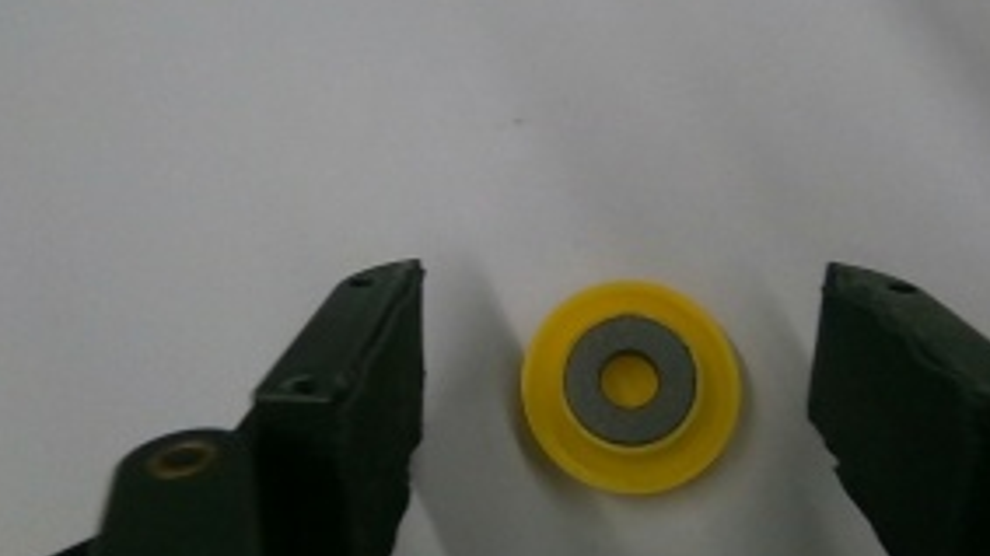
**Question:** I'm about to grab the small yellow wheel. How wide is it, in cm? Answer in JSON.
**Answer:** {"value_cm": 3.0}

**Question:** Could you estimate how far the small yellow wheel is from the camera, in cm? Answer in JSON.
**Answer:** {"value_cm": 10.9}

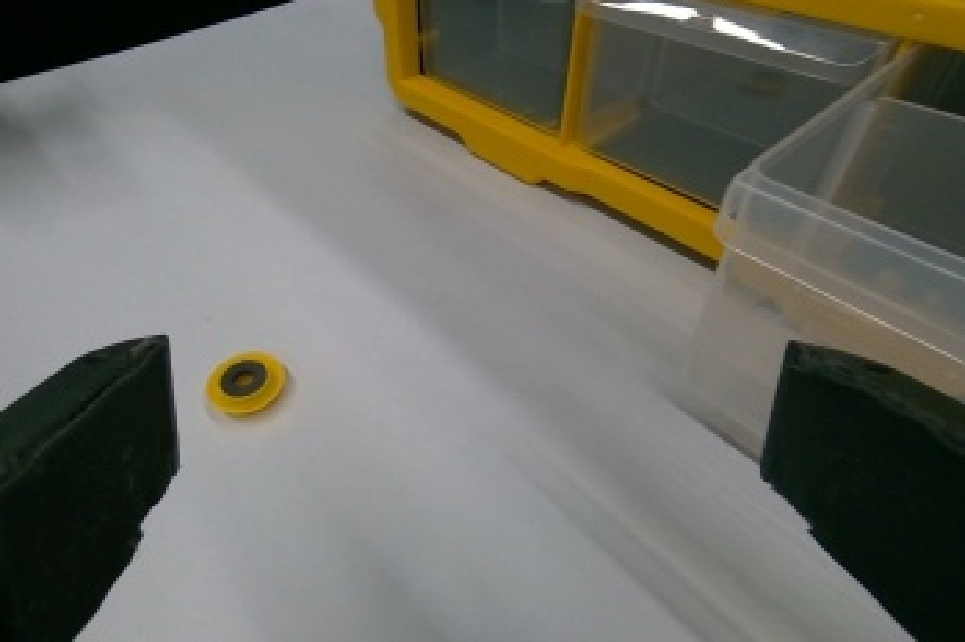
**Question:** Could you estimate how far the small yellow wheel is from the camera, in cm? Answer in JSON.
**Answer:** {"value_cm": 23.6}

